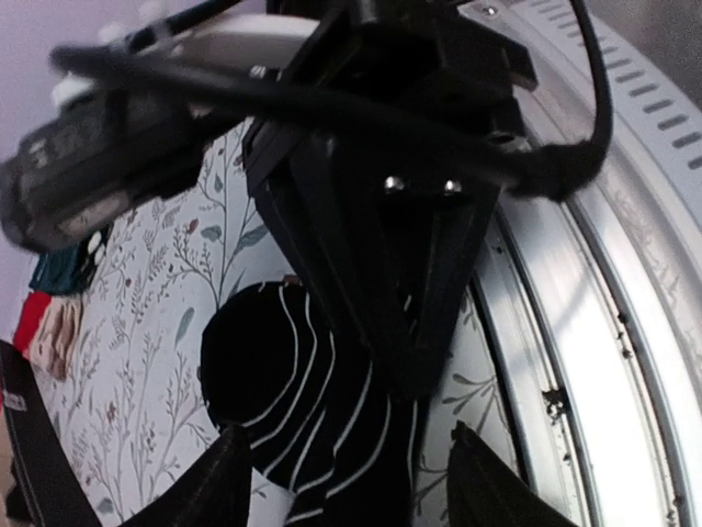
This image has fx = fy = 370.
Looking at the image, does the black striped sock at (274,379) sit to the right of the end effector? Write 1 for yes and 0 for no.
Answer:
0
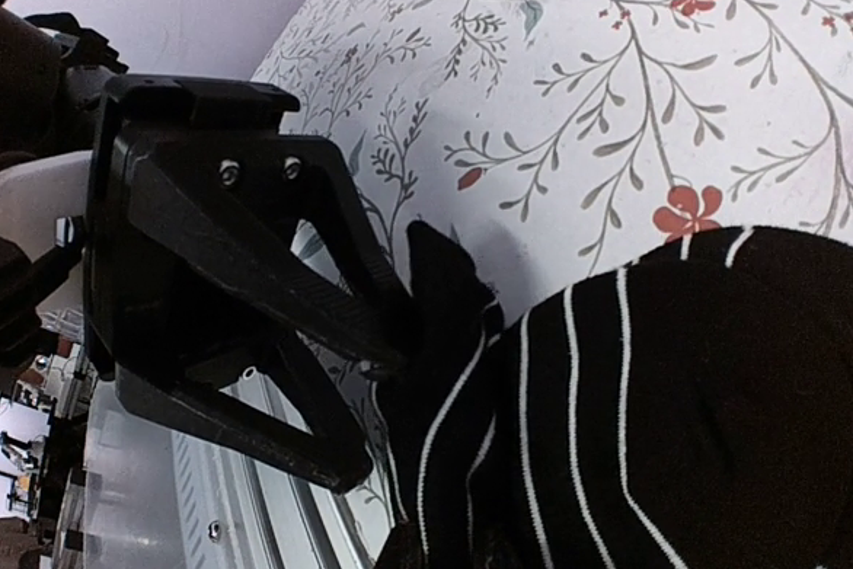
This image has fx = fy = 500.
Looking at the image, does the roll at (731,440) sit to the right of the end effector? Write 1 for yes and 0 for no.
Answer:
1
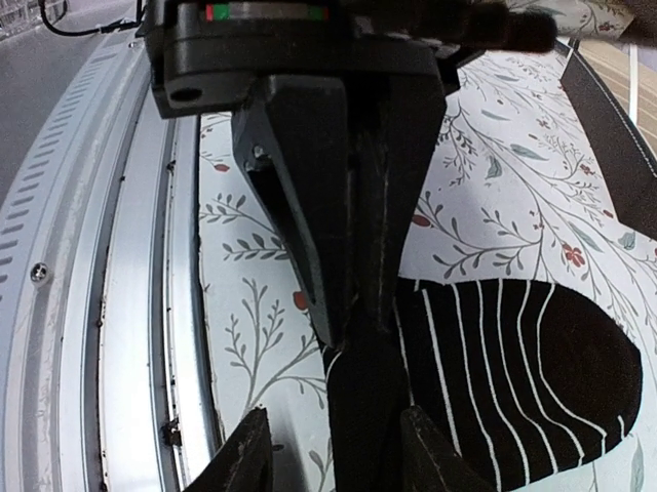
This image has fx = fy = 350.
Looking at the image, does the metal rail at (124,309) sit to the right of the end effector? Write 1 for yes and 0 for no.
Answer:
0
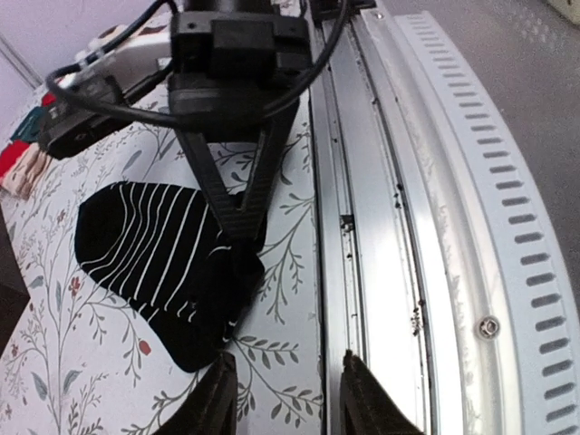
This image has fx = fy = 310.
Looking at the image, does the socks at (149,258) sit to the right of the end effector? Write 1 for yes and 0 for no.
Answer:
0
